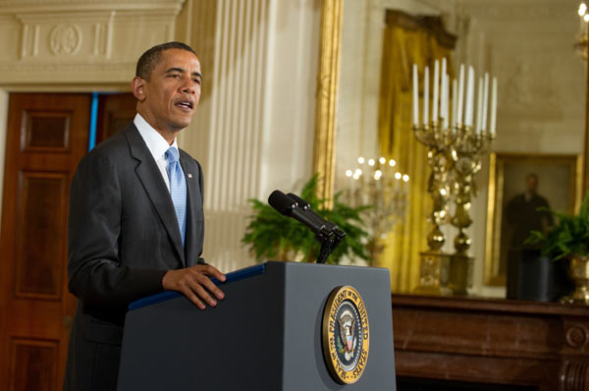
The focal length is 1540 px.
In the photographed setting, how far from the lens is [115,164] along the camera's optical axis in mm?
3582

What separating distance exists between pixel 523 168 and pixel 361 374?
20.0 ft

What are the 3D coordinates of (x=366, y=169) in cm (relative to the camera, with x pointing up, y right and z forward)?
(16, 45, 958)

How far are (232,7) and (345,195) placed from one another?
55.6 inches

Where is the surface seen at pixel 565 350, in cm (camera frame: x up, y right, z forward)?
(-84, 147, 835)

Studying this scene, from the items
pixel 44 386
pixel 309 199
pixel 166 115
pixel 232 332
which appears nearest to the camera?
pixel 232 332

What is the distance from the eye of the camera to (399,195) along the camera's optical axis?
952 centimetres

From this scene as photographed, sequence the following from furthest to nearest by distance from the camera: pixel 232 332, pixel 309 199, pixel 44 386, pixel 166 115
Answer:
pixel 44 386 > pixel 309 199 > pixel 166 115 > pixel 232 332

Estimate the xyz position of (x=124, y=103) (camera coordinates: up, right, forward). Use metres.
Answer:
(0.66, -1.22, 11.03)

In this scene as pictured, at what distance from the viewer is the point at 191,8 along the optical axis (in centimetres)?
1030

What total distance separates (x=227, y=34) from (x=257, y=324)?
277 inches

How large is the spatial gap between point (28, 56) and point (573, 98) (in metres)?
4.02

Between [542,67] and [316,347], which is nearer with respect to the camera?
[316,347]

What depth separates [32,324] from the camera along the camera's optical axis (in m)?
10.9

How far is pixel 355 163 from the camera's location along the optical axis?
31.4 ft

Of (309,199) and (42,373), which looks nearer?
(309,199)

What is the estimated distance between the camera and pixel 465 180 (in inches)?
368

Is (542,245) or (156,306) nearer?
(156,306)

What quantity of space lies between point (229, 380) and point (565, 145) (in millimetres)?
6469

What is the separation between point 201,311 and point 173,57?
103 centimetres

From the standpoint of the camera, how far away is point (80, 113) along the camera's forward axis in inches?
440

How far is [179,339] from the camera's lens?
120 inches

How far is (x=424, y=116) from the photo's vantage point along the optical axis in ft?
30.7
